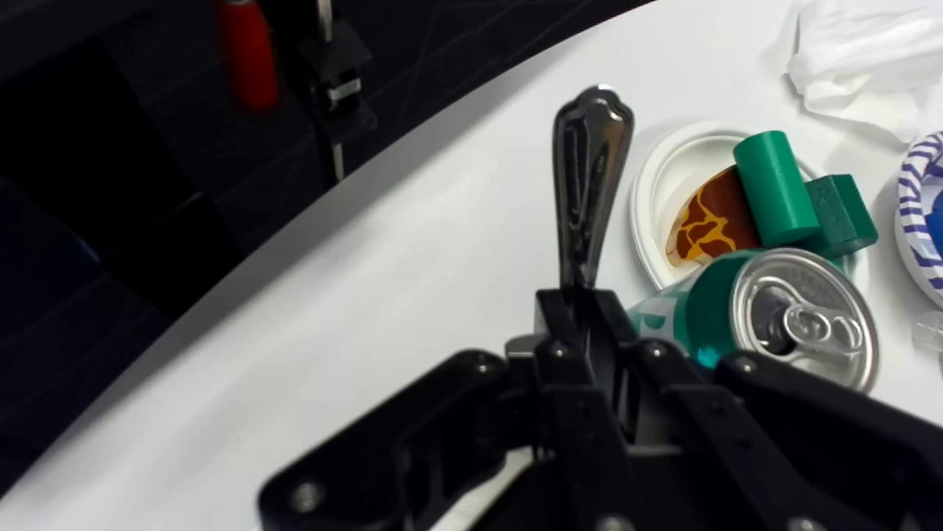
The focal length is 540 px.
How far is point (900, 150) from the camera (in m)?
0.39
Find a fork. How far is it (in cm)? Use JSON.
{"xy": [589, 176], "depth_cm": 15.5}
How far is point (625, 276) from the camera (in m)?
0.31
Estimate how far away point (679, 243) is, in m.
0.31
